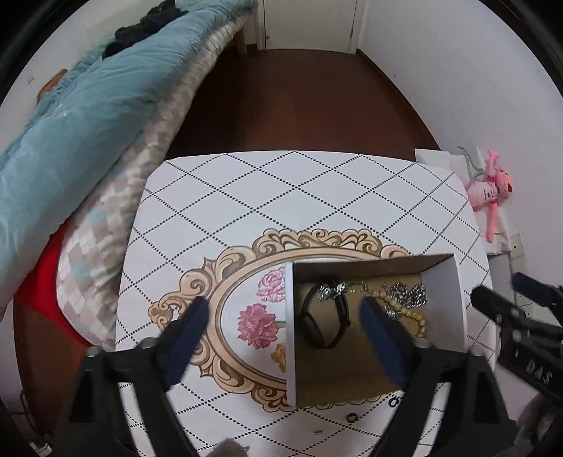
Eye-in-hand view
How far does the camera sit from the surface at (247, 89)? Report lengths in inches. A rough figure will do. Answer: 44 in.
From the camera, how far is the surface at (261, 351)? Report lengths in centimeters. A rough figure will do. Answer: 21 cm.
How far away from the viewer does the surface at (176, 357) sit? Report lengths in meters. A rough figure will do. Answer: 0.07 m.
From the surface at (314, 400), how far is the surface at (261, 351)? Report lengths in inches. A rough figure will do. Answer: 3 in.
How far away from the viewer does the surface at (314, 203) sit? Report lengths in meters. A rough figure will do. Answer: 0.27 m.
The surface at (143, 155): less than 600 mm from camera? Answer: Yes.
